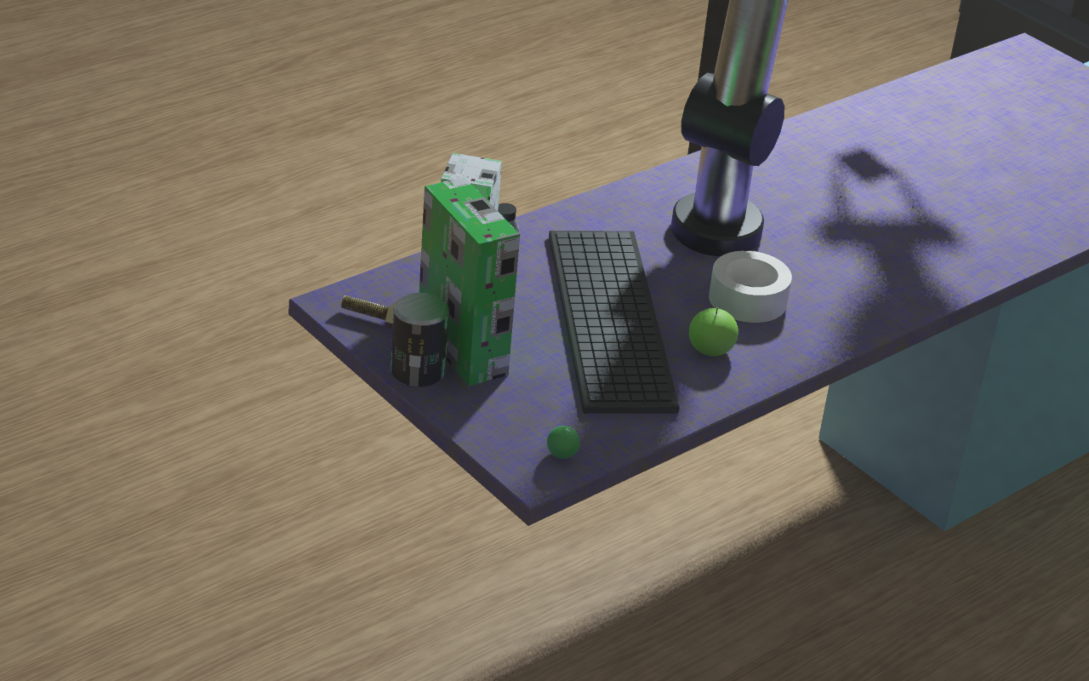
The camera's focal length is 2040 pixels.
### Work out whether the ball near column 563, row 442 or the point at column 806, row 513 is the more distant one.
point at column 806, row 513

### How far back from the lens is the box near column 470, row 277 (meters)? Number only.
2.67

### Range to the bolt near column 368, row 309 (meters)? Number only.
2.85

### Is the point at column 630, row 300 in front of the point at column 515, row 568, as seen from the camera? (Y/N)
Y.

### For this image, is the point at column 738, row 367 less than 6 meters away from the camera? (Y/N)
Y.

